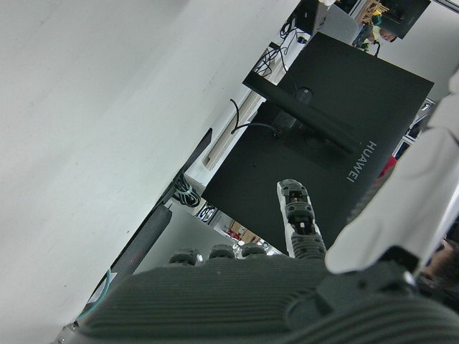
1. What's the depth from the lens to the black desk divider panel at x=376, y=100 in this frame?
Approximately 78.7cm
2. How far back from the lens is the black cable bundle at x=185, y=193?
Approximately 74.5cm
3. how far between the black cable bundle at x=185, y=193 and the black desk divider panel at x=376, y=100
Approximately 49.7cm
